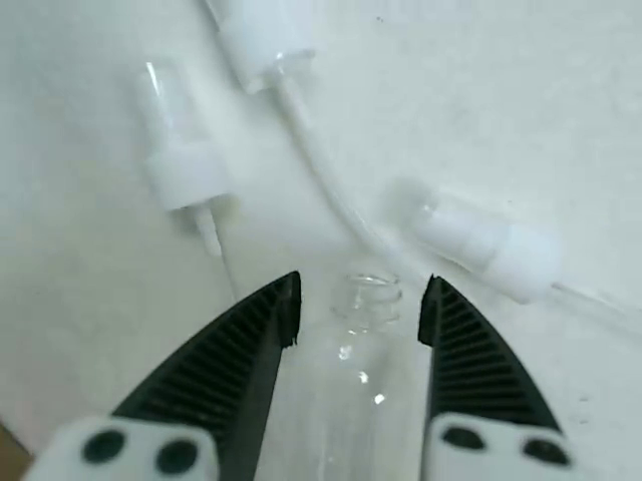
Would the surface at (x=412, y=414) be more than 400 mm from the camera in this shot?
nope

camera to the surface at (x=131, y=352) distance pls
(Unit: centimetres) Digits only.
17.7

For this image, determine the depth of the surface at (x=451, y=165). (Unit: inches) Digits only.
5.8

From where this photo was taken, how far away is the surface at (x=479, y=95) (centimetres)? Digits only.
14.2

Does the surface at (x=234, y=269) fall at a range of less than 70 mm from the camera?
nope

